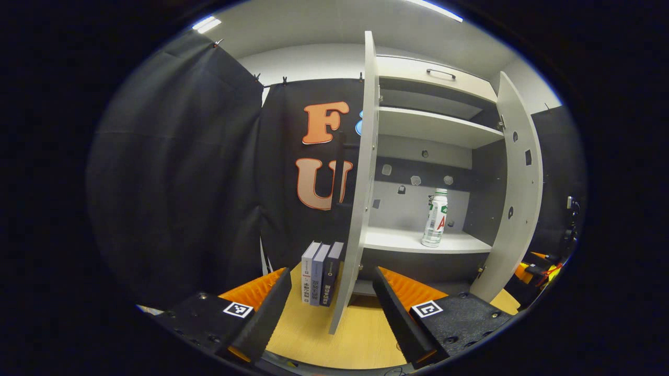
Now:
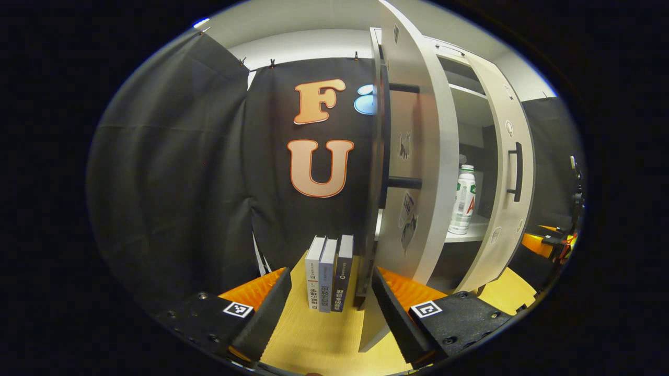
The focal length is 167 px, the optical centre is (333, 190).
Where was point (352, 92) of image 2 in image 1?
[355, 115]
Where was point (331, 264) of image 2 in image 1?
[321, 262]
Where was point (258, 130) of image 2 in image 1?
[270, 146]
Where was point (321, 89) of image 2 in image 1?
[327, 111]
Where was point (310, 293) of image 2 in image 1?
[303, 287]
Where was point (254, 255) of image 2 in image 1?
[260, 256]
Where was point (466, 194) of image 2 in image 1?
[437, 213]
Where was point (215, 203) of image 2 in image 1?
[229, 209]
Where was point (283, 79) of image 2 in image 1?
[294, 98]
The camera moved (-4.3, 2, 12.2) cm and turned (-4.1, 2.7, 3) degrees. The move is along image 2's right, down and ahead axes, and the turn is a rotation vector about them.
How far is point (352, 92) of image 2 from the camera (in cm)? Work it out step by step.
In image 1: (355, 115)
Lens distortion: too large to triangulate
Depth ≈ 77.0 cm
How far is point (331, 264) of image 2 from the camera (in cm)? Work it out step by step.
In image 1: (321, 262)
Lens distortion: too large to triangulate
Depth ≈ 36.9 cm
